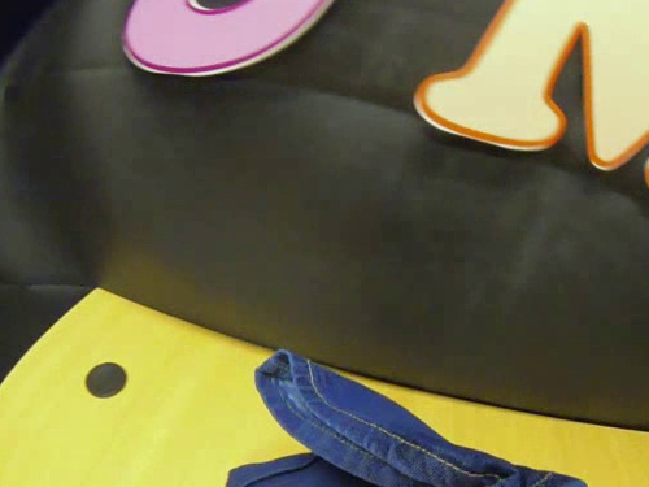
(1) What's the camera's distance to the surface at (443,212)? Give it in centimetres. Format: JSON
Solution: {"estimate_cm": 34.7}
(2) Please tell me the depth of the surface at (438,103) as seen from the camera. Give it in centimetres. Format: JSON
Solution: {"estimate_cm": 29.6}
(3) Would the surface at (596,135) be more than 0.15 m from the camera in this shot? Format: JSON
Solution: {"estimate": true}
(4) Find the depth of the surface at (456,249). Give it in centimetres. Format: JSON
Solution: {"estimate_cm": 36.0}
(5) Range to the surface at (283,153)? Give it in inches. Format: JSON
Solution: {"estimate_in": 14.5}
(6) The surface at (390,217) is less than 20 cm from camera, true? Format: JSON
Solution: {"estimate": false}
